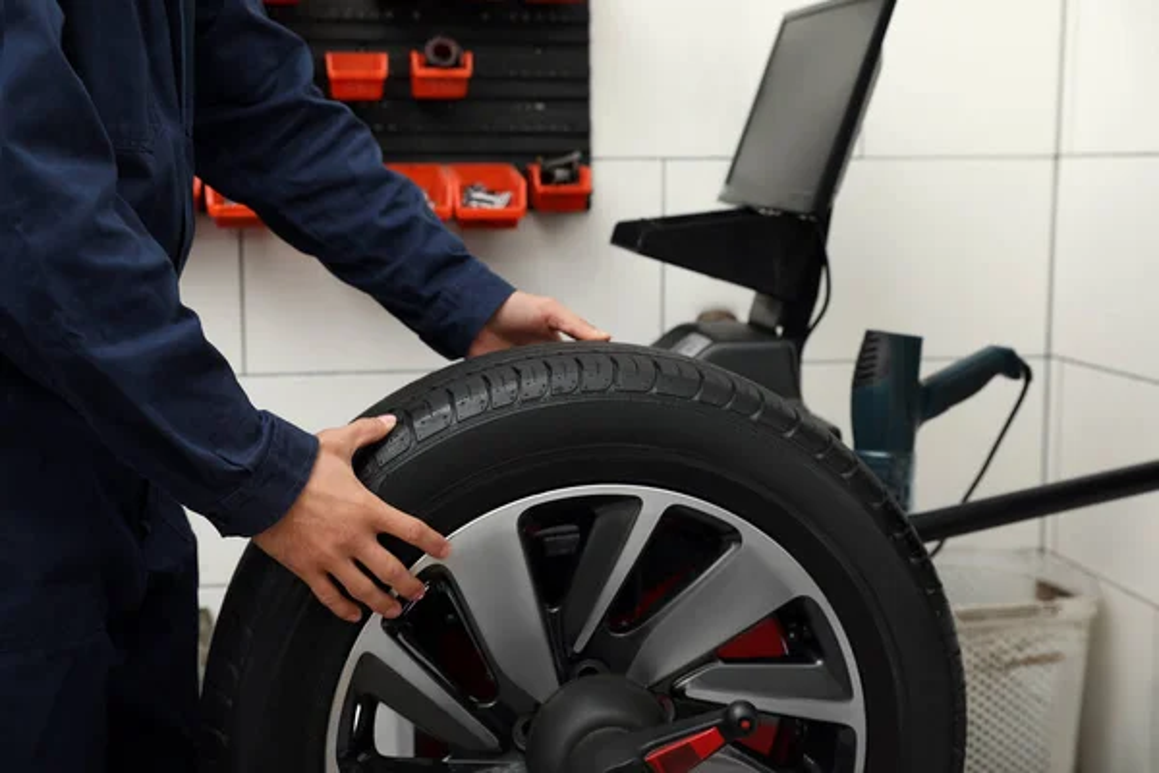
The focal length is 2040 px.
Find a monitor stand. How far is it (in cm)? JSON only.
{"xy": [744, 265], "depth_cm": 256.5}
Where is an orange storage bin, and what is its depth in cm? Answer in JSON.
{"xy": [493, 186], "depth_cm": 292.8}
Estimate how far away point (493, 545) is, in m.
1.824
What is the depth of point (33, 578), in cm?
183.2
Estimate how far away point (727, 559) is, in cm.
185.5
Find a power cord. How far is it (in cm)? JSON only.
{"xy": [995, 447], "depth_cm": 288.6}
